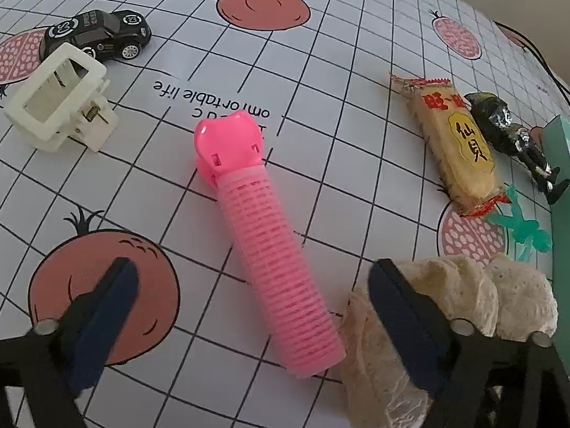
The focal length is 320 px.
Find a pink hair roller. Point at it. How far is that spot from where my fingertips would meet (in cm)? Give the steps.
Where the fingertips would meet: at (250, 259), depth ≈ 13.1 cm
Pink hair roller: at (268, 250), depth ≈ 11.3 cm
Forward = object depth − fingertip depth = 11.3 − 13.1 = -1.8 cm
Right of the fingertips ≈ 0.7 cm
Down from the fingertips ≈ -0.8 cm
Total distance = √(forward² + right² + down²) = √((-1.8)² + 0.7² + (-0.8)²) = 2.1 cm
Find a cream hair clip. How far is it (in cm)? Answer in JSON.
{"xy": [59, 97], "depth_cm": 14.0}
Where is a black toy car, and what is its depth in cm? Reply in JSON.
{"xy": [98, 33], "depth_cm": 15.5}
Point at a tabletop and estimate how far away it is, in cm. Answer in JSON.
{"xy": [304, 53], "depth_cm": 19.7}
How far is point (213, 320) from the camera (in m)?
0.122
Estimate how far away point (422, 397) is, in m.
0.086
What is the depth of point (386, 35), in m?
0.224
